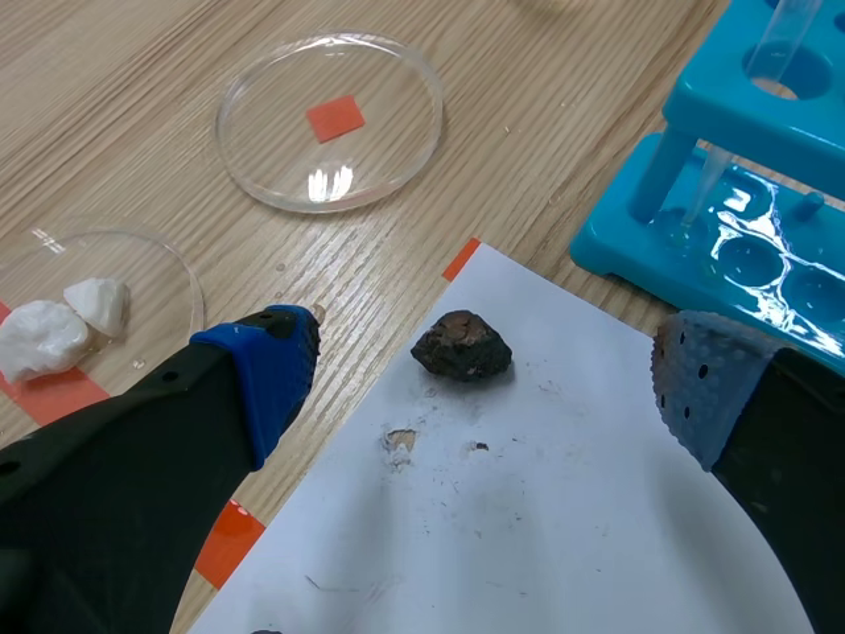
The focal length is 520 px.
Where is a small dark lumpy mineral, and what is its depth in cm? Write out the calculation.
Pixel: (458, 349)
Edge pixels: (434, 325), (489, 376)
Size in pixels = √((489 - 434)² + (376 - 325)²) = 75 px
Actual size ≈ 2.3 cm
Distance = focal length × actual size / size in pixels = 520 × 2.3 / 75 = 15.9 cm
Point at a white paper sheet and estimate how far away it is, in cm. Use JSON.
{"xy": [585, 527], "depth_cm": 14.4}
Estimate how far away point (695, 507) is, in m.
0.145
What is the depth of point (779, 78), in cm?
12.0
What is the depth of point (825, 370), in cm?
7.9
